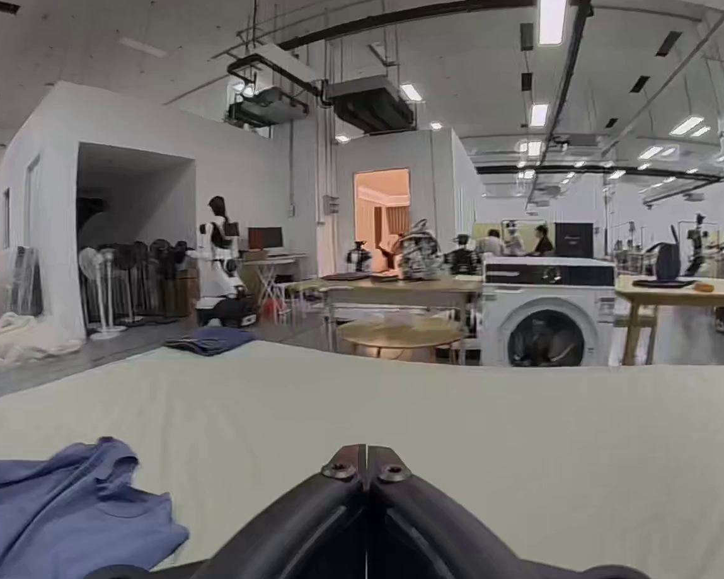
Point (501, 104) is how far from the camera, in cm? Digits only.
795.7
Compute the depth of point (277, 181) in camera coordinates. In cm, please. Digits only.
659.4
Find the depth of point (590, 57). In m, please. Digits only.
5.875
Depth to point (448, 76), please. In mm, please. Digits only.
7686
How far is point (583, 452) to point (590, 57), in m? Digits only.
9.042
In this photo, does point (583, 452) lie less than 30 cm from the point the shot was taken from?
Nope
